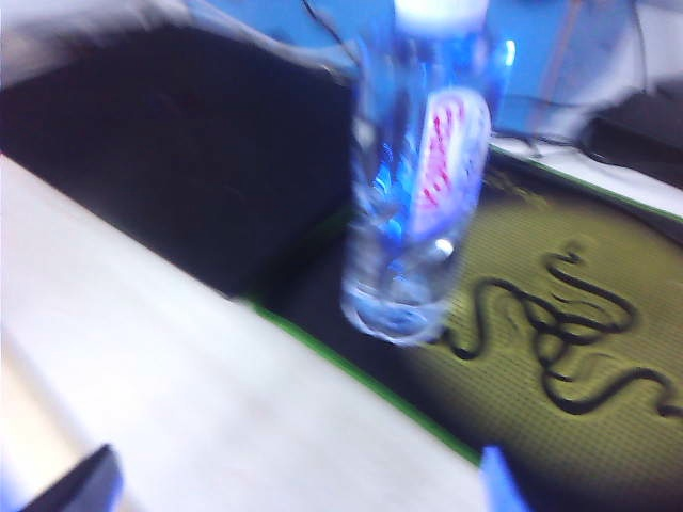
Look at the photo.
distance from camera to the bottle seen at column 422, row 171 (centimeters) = 19.4
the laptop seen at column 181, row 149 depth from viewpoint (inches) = 14.4
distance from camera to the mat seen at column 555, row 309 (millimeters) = 283
